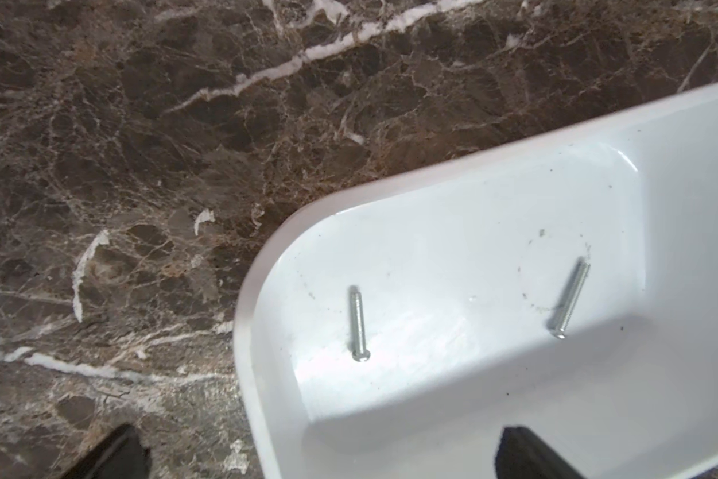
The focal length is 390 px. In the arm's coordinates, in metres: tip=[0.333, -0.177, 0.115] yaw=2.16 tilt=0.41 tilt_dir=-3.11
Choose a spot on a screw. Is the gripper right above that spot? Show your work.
Screw: pixel (558, 325)
Where the gripper would land: (277, 310)
Gap right in the image: about 0.164 m
Gap up in the image: about -0.021 m
Image right, in the arm's axes = (cos(yaw), sin(yaw)) = (cos(2.16), sin(2.16)) = (-0.556, 0.831)
Image up, in the arm's axes = (-sin(yaw), cos(yaw)) = (-0.831, -0.556)
Move = gap right * image right + gap up * image up = 0.164 * (-0.556, 0.831) + (-0.021) * (-0.831, -0.556) = (-0.074, 0.148) m
New position = tip + move = (0.333, -0.177) + (-0.074, 0.148) = (0.259, -0.029) m
Distance to move = sqrt((-0.074)^2 + 0.148^2) = 0.165 m
Lined up (within 0.02 m)? 0.165 >= 0.02, so no
